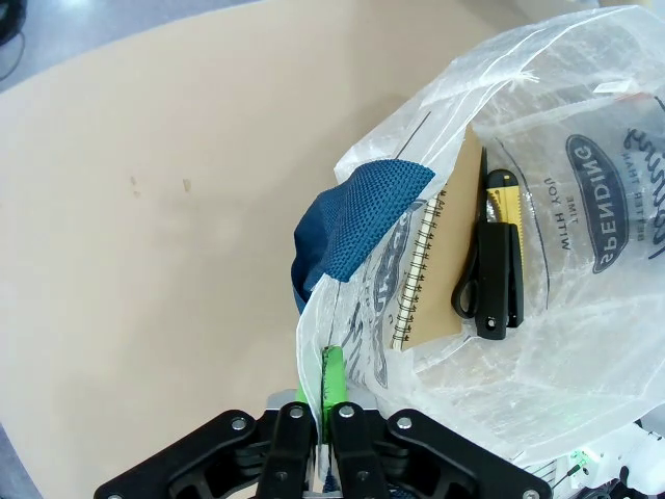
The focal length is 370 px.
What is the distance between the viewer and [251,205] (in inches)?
14.62

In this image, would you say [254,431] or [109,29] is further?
[109,29]

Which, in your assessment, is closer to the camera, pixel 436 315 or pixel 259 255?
pixel 436 315

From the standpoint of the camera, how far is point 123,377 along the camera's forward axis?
0.36 meters

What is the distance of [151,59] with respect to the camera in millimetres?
338

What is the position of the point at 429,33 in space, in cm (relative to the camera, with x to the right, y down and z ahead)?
(10.7, -28.2, 37.8)

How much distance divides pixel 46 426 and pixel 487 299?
52.3 centimetres

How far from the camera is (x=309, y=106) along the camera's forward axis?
37.0cm

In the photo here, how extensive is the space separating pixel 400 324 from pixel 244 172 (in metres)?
0.25

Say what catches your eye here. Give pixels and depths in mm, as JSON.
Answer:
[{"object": "yellow-and-black cutter", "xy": [501, 191], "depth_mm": 253}, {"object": "tan spiral notebook", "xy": [436, 251], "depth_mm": 216}]

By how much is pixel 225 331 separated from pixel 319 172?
192 millimetres

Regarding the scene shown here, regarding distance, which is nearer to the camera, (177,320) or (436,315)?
(436,315)

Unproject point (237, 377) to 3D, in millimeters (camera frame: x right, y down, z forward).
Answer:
(-111, 116, 383)

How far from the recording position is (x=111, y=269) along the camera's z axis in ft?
1.16

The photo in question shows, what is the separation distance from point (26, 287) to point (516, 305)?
1.664 feet

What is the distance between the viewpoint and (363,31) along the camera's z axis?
369 mm

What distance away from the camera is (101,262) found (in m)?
0.35

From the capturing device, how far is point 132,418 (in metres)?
0.37
